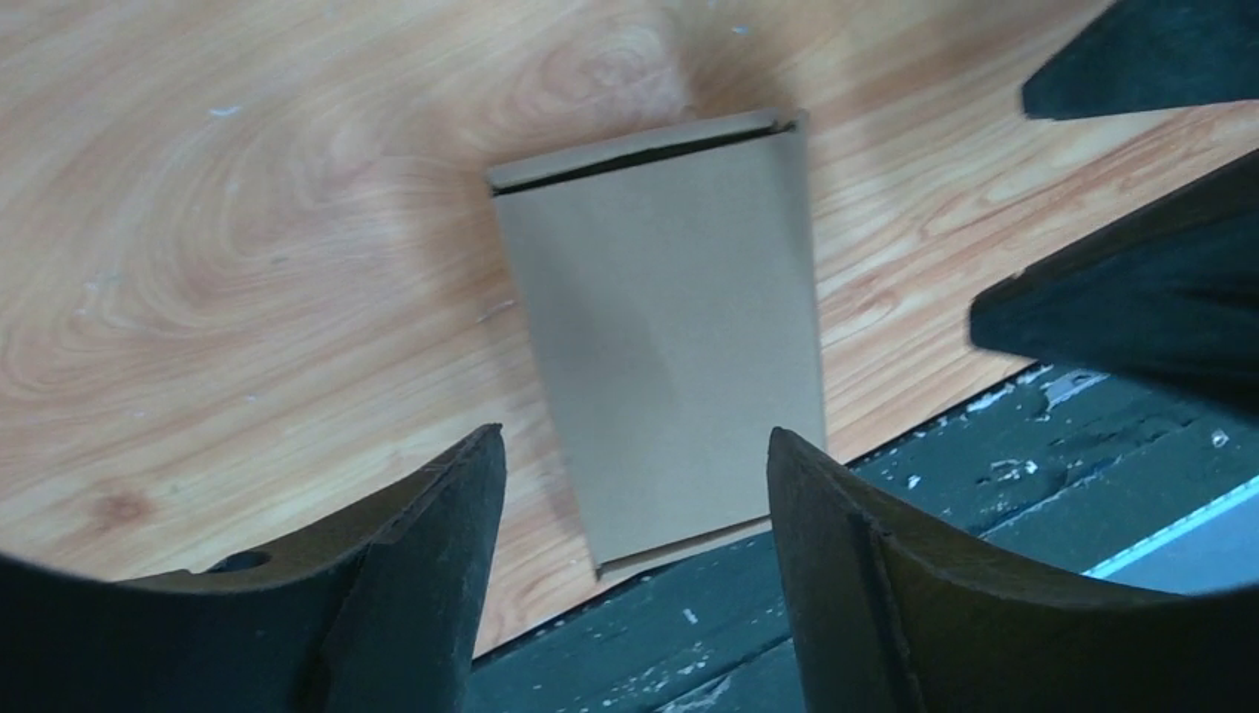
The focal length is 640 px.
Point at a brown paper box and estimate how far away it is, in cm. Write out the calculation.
Location: (653, 222)
Endpoints: (541, 374), (816, 309)
Apparent size = √((816 − 541)² + (374 − 309)²) = 283 px
Real size ≈ 8.4 cm
Depth = focal length × real size ÷ apparent size = 640 × 8.4 ÷ 283 = 19.0 cm
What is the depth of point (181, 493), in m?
0.20
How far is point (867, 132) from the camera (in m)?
0.21
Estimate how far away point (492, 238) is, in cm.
19.3
